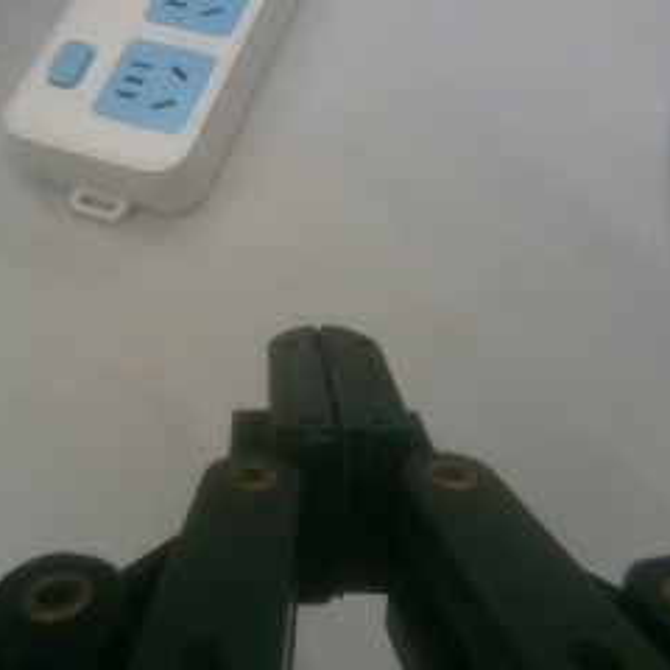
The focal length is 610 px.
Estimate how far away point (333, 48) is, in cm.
23.8
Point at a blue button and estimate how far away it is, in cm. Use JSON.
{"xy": [73, 57], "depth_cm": 20.9}
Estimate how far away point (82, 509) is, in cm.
18.7
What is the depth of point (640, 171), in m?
0.21
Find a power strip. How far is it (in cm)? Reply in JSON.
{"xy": [132, 99], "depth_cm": 20.3}
